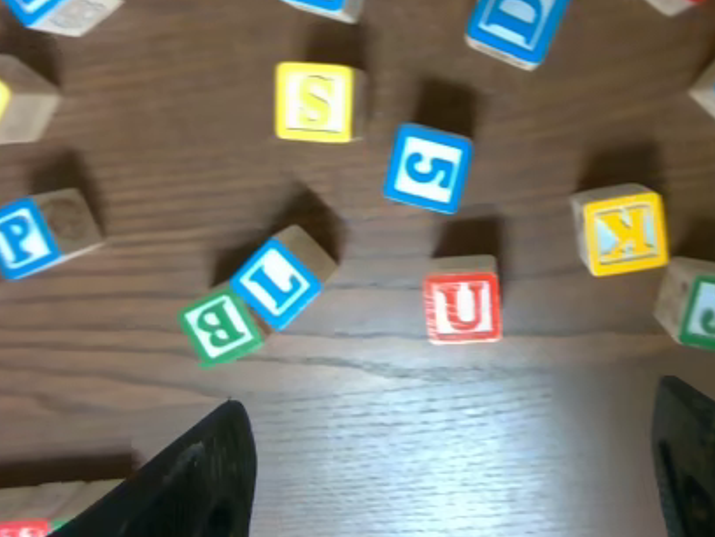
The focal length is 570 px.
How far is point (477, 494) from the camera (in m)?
0.29
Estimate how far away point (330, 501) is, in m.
0.30
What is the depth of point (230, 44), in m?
0.25
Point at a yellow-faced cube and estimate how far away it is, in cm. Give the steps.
Position in the image: (318, 86)
Edge pixels: (278, 101), (360, 104)
Span in the image = √((360 − 278)² + (104 − 101)²) = 82 px
Actual span ≈ 3.3 cm
Depth = focal length × actual span / span in the image = 570 × 3.3 / 82 = 22.9 cm
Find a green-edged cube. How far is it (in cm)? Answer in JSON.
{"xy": [710, 309], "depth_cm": 22.8}
